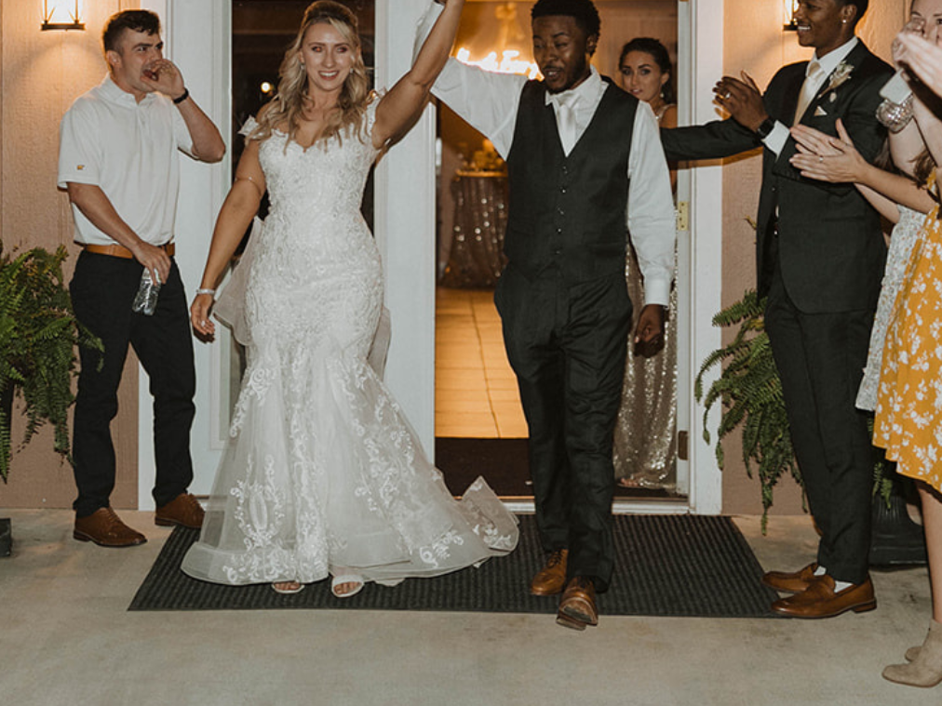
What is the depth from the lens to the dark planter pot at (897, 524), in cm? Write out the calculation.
Opposite edges: (897, 478), (905, 567)
Real span parallel to the image plane ~ 31.3 cm
Apparent span = sqrt((905 - 897)**2 + (567 - 478)**2) = 89 px
Focal length ~ 1340 px
Distance from the camera = focal length * real span / apparent span = 1340 * 31.3 / 89 = 471.3 cm
